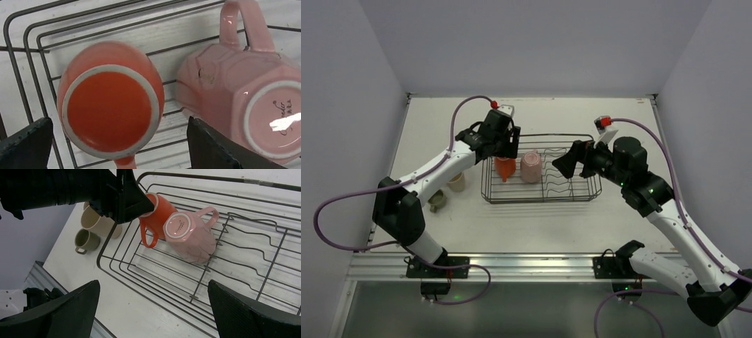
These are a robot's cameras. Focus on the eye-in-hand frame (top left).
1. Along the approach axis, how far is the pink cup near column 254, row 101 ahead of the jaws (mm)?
27
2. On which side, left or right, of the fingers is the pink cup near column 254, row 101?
right
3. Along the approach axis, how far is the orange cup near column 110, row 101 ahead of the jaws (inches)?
1.2
